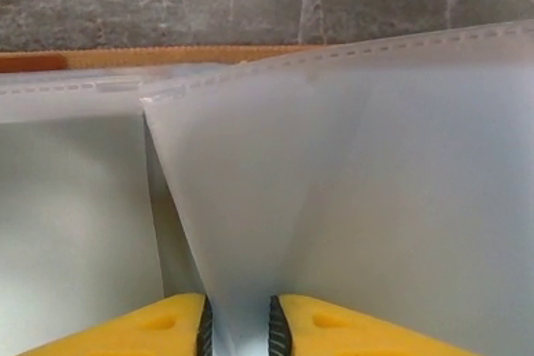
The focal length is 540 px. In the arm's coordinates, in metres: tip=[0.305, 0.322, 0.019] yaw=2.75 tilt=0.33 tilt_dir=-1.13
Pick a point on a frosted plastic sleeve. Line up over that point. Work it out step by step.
Frosted plastic sleeve: at (378, 186)
Spot straight below the gripper: (247, 315)
Offset right in the picture ~ 0.021 m
Offset up in the picture ~ 0.028 m
Picture right, in the arm's axes = (cos(yaw), sin(yaw)) = (cos(2.75), sin(2.75)) = (-0.924, 0.382)
Picture up, in the arm's axes = (-sin(yaw), cos(yaw)) = (-0.382, -0.924)
Move = offset right * picture right + offset up * picture up = 0.021 * (-0.924, 0.382) + 0.028 * (-0.382, -0.924) = (-0.030, -0.018) m
Goal = tip + move = (0.305, 0.322) + (-0.030, -0.018) = (0.275, 0.304) m
Distance to move = sqrt((-0.030)**2 + (-0.018)**2) = 0.035 m
Already lined up (within 0.02 m)? 0.035 >= 0.02, so no
